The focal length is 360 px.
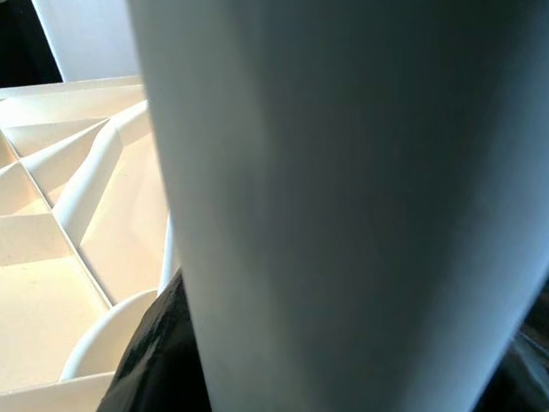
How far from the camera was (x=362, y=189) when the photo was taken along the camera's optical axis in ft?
0.15

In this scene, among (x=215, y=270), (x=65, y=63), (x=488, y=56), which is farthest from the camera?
(x=65, y=63)

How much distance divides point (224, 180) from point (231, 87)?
13 mm

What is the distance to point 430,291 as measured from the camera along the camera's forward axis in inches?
1.99

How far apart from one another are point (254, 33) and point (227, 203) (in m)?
0.02

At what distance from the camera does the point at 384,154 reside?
4.3 cm

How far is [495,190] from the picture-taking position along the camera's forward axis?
0.05 metres

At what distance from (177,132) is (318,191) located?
2.2cm

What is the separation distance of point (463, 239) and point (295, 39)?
0.110ft

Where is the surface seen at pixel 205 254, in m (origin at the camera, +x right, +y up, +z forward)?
(-0.011, -0.008, 0.058)

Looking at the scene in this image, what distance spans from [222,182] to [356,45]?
0.02 meters

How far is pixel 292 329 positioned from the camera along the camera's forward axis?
0.06 metres

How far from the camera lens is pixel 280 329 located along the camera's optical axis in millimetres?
55

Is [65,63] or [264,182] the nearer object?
[264,182]

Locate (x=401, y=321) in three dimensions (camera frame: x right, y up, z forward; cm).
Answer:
(1.9, -1.7, 5.3)

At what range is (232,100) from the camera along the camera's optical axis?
0.140ft

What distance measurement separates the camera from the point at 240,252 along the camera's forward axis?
0.172 ft

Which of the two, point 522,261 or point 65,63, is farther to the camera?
point 65,63

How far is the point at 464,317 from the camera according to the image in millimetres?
55

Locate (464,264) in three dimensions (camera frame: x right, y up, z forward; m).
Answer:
(0.026, -0.008, 0.050)

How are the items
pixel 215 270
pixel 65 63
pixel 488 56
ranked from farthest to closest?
1. pixel 65 63
2. pixel 215 270
3. pixel 488 56

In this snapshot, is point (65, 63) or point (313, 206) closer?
point (313, 206)

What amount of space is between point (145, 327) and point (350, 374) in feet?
0.12
